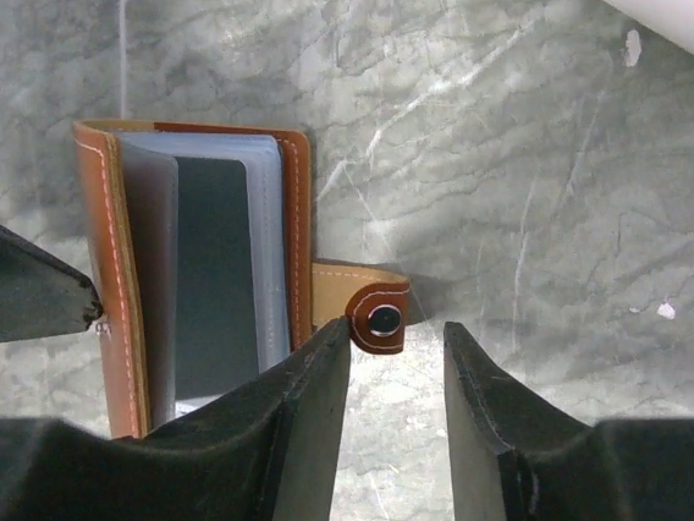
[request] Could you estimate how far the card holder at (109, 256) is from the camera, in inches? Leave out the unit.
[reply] 5.7
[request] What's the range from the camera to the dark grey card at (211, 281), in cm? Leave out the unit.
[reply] 16.4
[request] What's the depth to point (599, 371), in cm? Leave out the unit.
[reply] 14.4
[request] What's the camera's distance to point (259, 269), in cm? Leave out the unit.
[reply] 16.6
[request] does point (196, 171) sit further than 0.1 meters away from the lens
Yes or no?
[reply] yes
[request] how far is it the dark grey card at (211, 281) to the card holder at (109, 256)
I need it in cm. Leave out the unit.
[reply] 2.9
